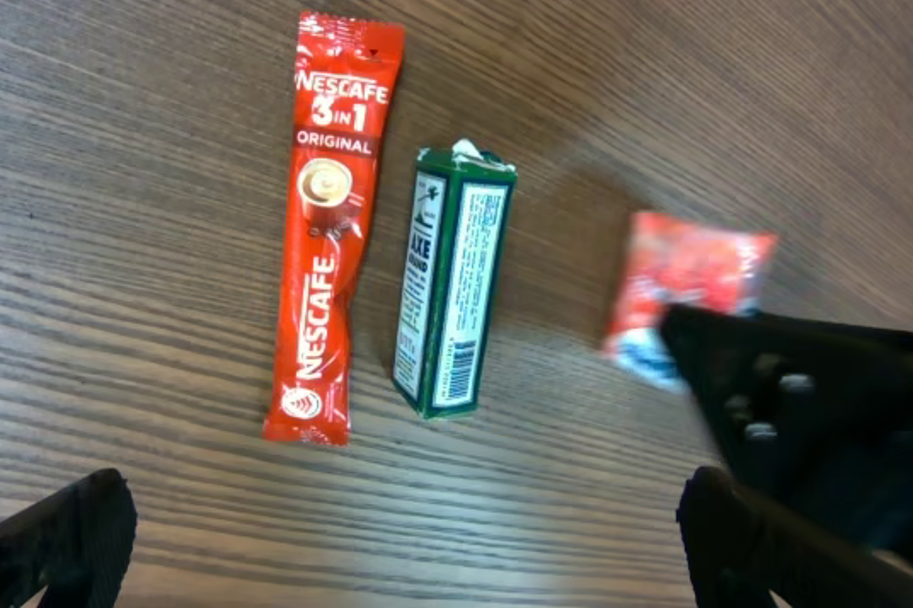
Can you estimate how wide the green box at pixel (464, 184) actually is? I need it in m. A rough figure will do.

0.03 m

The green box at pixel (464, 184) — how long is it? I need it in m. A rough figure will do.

0.10 m

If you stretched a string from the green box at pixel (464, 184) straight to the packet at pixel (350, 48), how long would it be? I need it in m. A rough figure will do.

0.06 m

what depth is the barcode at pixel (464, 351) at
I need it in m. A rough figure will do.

0.21 m

